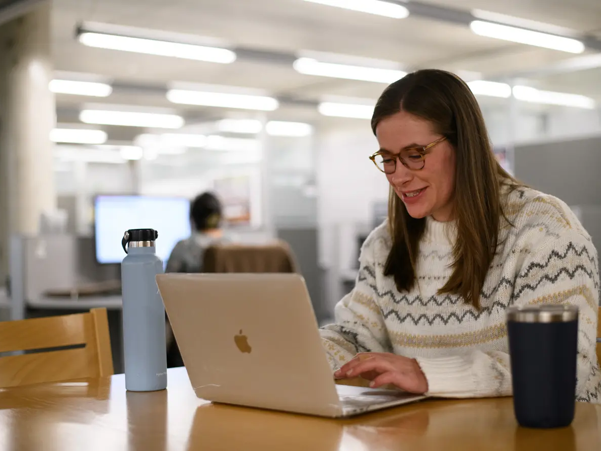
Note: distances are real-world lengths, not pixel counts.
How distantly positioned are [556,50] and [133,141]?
773 centimetres

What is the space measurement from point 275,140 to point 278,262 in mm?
9999

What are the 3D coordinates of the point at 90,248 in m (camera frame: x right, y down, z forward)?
(-1.14, 0.12, 4.09)

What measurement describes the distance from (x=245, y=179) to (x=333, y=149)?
1.72 m

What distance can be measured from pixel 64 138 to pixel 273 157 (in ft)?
11.8

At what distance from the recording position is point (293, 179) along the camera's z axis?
1228cm

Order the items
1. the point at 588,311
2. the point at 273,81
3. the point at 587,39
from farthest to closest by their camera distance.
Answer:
the point at 273,81 → the point at 587,39 → the point at 588,311

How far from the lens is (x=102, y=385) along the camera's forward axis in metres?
1.15

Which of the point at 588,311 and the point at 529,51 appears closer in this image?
the point at 588,311

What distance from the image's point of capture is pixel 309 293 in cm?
79

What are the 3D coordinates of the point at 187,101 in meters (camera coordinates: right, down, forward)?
(-1.57, -1.72, 10.48)

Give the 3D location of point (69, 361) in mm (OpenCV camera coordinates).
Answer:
(-422, 250, 1381)

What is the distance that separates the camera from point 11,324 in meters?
1.35

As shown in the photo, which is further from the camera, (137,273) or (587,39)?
(587,39)

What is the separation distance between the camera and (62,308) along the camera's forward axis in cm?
388

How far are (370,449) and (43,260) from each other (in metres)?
3.46

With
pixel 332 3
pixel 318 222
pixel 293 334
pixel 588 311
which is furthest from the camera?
pixel 318 222

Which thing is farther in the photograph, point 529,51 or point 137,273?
point 529,51

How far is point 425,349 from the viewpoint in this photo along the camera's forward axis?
1.27m

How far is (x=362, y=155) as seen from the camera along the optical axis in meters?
12.8

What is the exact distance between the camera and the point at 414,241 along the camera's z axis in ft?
4.54

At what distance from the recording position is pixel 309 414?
85 cm

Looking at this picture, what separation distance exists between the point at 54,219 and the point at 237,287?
3.49 metres
